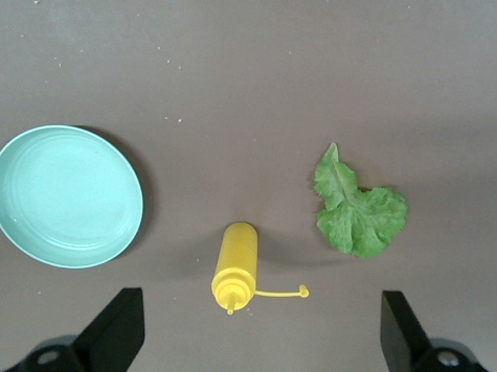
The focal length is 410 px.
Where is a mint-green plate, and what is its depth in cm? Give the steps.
Position in the image: (64, 191)
Edge pixels: (9, 141), (120, 252)
Span in the image = √((120 - 9)² + (252 - 141)²) = 157 px
Real span ≈ 20.0 cm
Depth = focal length · real span / span in the image = 410 · 20.0 / 157 = 52.2 cm
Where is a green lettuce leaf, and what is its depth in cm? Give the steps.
Position in the image: (359, 221)
Edge pixels: (315, 180), (392, 239)
Span in the image = √((392 - 315)² + (239 - 180)²) = 97 px
Real span ≈ 14.1 cm
Depth = focal length · real span / span in the image = 410 · 14.1 / 97 = 59.6 cm
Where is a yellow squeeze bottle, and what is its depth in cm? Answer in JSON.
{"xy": [233, 283], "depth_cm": 43.1}
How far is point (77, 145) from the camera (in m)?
0.531
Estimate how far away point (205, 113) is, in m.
0.531
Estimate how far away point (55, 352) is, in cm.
10.8
